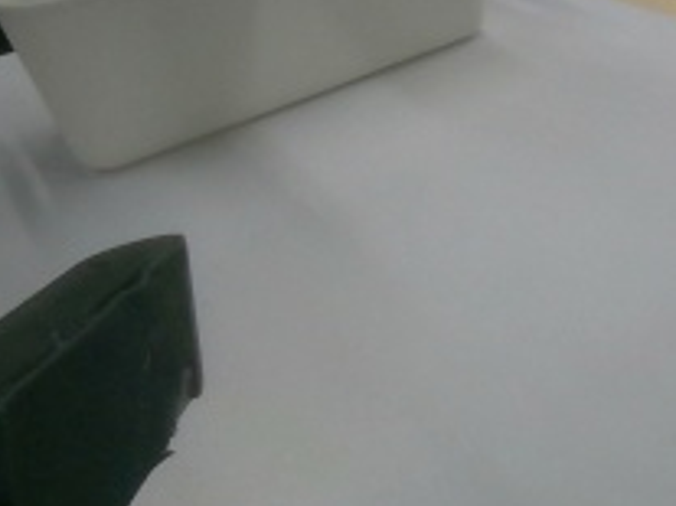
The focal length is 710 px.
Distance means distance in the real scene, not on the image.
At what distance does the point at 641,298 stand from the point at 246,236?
0.174 m

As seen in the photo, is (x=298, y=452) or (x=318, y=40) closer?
(x=298, y=452)

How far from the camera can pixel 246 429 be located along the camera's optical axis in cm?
25.0

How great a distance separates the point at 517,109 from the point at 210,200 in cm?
16.9

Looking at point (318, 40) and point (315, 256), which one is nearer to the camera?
point (315, 256)

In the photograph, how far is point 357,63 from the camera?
42.0 cm

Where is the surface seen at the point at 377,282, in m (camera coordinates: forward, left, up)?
(0.293, -0.017, -0.012)

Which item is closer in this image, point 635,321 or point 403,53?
point 635,321

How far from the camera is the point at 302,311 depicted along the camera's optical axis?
0.944 feet

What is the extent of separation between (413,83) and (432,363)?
0.217 meters

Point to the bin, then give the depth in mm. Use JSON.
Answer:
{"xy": [249, 1], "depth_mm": 370}

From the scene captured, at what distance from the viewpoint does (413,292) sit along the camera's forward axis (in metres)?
0.285

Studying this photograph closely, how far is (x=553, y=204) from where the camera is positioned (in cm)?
31.2

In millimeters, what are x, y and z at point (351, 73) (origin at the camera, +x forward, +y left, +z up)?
(423, -9, 107)

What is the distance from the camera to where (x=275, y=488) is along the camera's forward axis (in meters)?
0.230

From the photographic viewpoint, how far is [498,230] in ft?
0.998

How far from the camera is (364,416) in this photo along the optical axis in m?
0.244

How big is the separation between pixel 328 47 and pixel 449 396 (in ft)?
0.772
